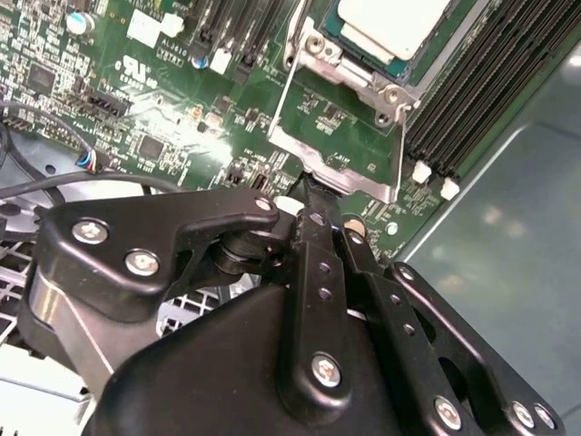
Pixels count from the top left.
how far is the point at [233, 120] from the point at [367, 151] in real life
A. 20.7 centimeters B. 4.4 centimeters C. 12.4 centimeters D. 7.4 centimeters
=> D.
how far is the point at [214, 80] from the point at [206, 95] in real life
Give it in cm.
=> 0.9 centimeters
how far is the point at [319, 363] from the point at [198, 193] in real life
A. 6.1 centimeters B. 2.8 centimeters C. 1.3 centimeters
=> A.
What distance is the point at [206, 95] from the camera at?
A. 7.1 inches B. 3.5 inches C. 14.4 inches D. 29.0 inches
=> A.
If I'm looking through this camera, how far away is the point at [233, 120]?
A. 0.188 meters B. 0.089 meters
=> A.
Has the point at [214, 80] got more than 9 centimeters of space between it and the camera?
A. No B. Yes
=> B.
